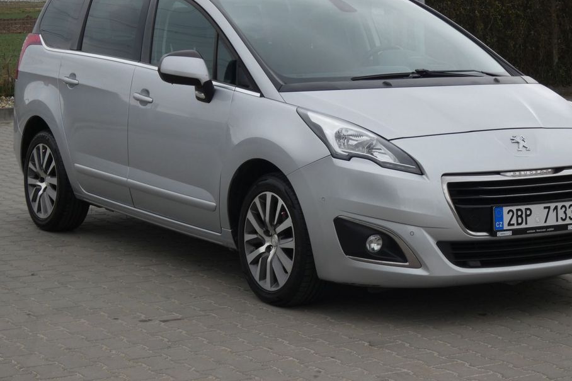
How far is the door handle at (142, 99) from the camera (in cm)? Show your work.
Opposite edges: (132, 96), (153, 101)
True span: about 11.5 cm
Span in pixels = sqrt((153 - 132)^2 + (101 - 96)^2) = 22 px
Focal length: about 1470 px
Depth = focal length * true span / span in pixels = 1470 * 11.5 / 22 = 768.4 cm
